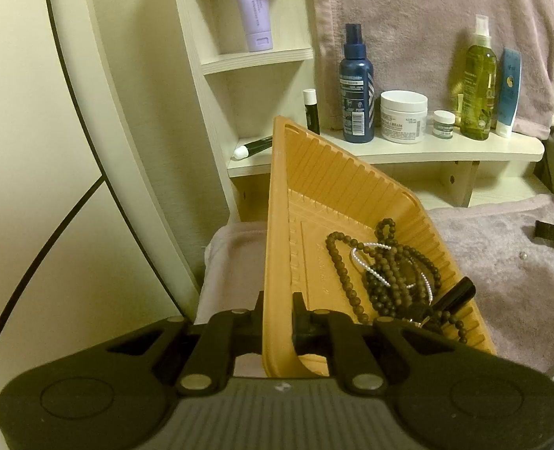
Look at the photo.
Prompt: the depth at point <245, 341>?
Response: around 8.7 cm

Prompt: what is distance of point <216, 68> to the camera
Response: around 27.1 cm

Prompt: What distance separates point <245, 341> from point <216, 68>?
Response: around 27.8 cm

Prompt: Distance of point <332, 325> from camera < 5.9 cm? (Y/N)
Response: N

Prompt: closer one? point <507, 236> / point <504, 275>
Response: point <504, 275>

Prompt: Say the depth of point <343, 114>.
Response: around 34.3 cm

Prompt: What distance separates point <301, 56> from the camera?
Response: around 25.9 cm

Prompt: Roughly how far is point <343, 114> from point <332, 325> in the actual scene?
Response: around 31.4 cm

